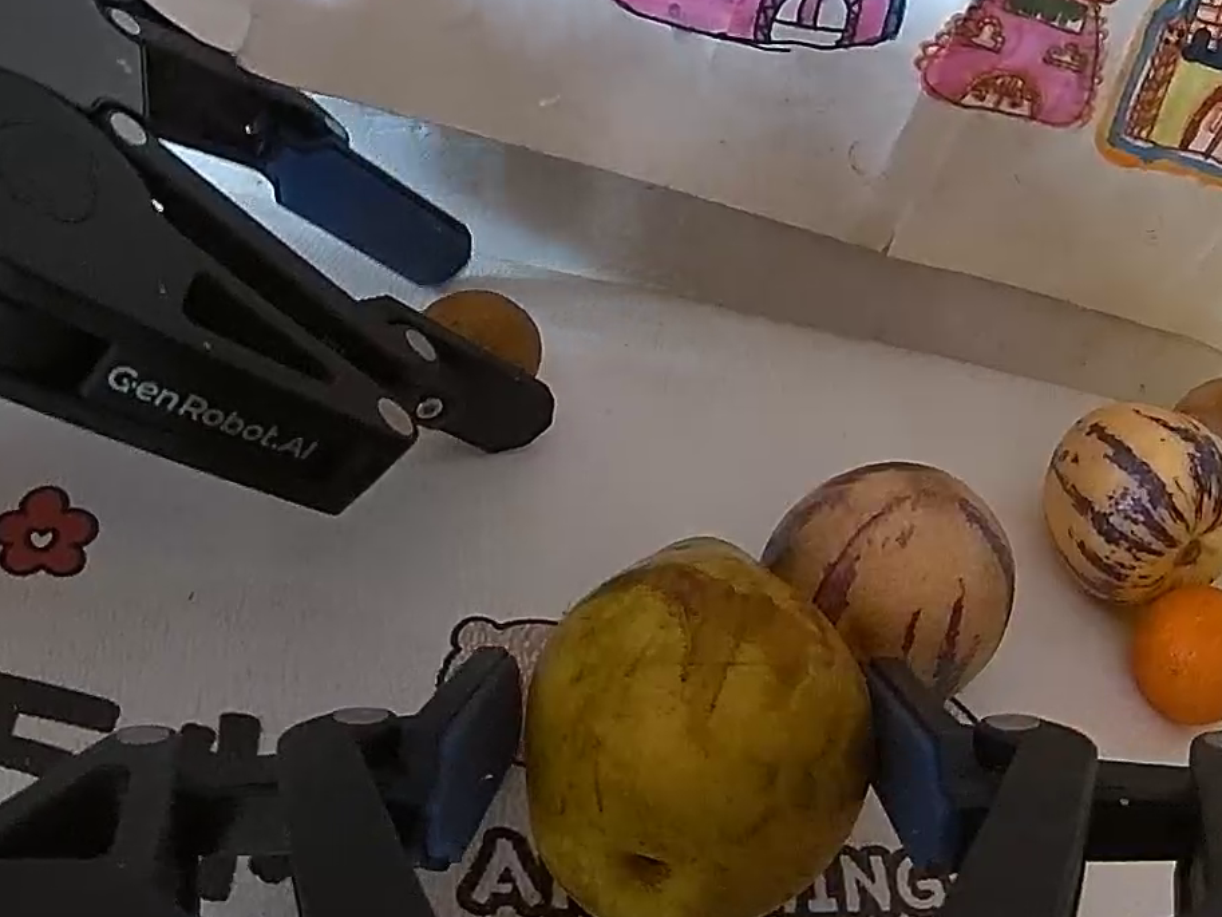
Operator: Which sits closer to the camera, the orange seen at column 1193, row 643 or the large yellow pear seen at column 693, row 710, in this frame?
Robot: large yellow pear
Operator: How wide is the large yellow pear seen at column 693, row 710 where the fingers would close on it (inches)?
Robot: 1.8
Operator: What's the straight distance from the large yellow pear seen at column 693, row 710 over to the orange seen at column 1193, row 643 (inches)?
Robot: 5.8
